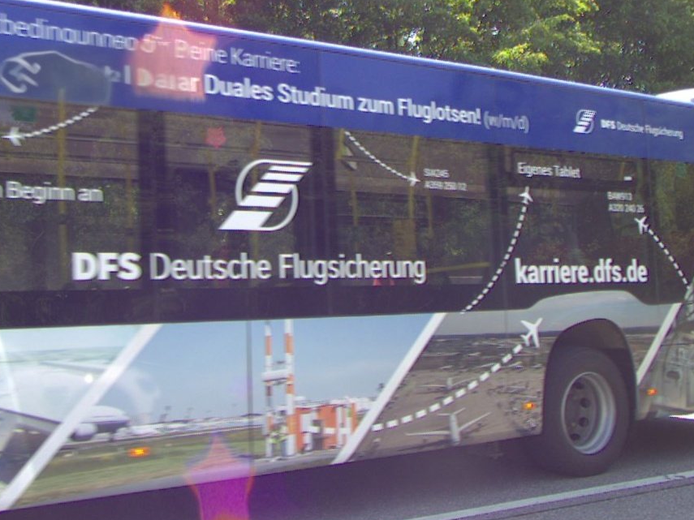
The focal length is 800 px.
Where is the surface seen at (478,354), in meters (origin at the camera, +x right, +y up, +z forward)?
(0.88, -0.63, 5.72)

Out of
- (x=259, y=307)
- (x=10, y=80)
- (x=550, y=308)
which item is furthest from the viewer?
(x=550, y=308)

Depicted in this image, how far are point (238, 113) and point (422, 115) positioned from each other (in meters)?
1.44

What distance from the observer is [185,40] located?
4474mm

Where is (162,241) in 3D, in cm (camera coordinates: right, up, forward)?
(-123, 12, 522)

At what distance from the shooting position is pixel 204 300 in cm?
449

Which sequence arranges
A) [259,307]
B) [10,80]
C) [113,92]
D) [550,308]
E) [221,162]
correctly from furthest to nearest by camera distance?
[221,162], [550,308], [259,307], [113,92], [10,80]

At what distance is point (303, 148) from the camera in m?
5.89

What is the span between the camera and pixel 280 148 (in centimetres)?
709

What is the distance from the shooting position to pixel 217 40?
4.66 m

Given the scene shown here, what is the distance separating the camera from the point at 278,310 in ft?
15.5

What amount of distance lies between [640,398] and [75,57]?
5266 millimetres

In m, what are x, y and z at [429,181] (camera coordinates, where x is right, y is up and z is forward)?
(0.84, 0.80, 8.65)

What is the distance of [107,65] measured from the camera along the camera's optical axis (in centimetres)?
421

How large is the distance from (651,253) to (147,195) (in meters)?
5.71

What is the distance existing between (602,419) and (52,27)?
488 cm

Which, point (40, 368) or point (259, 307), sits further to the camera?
point (259, 307)

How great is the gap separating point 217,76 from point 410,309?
6.23 ft

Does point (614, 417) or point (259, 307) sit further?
point (614, 417)

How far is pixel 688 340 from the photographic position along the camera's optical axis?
23.4ft

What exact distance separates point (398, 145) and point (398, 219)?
0.46 m

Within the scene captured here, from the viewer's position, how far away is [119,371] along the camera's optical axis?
13.5ft
